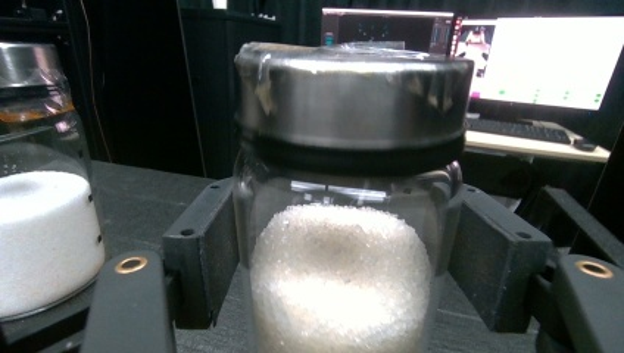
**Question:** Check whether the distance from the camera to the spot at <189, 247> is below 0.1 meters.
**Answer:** yep

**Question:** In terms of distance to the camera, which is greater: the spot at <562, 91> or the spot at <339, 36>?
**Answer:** The spot at <339, 36>, by depth.

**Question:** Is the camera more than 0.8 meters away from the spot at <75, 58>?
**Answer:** yep

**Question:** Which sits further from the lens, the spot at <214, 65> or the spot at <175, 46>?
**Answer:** Looks like the spot at <214, 65>.

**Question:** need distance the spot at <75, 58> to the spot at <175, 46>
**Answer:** They're about 0.34 meters apart.

